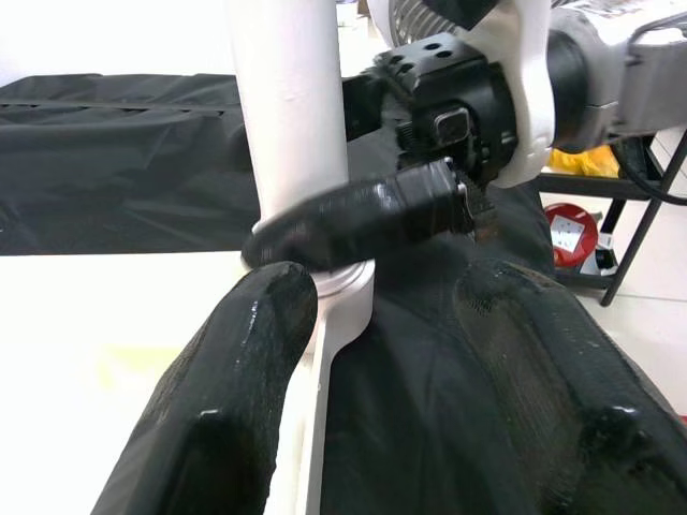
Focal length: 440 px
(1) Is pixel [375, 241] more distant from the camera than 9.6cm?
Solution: Yes
